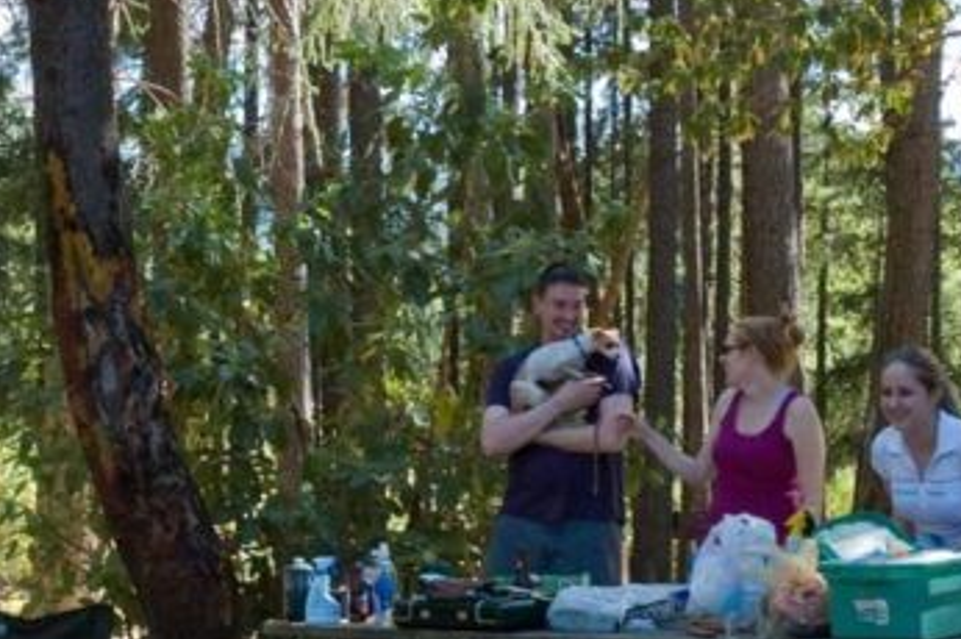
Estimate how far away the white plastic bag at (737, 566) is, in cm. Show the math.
Opposite edges: (744, 514), (720, 629)
Actual size ≈ 31.0 cm
Size in pixels = sqrt((744 - 720)^2 + (629 - 514)^2) = 117 px
Focal length ≈ 2310 px
Depth = focal length * actual size / size in pixels = 2310 * 31.0 / 117 = 612.1 cm
